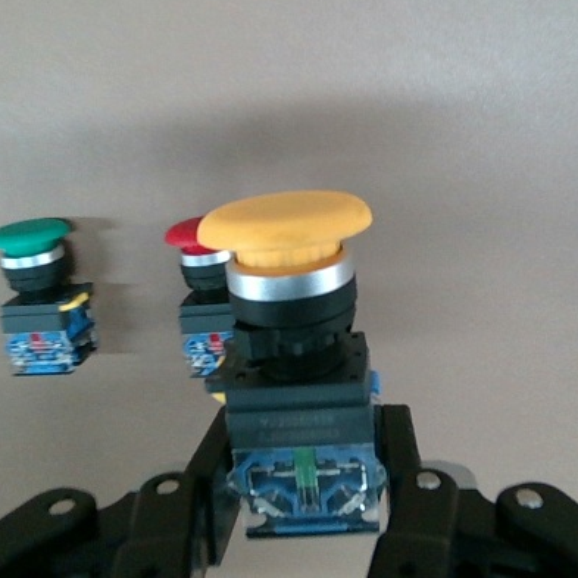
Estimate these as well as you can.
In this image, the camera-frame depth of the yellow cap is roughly 0.123 m.
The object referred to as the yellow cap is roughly 0.038 m long.
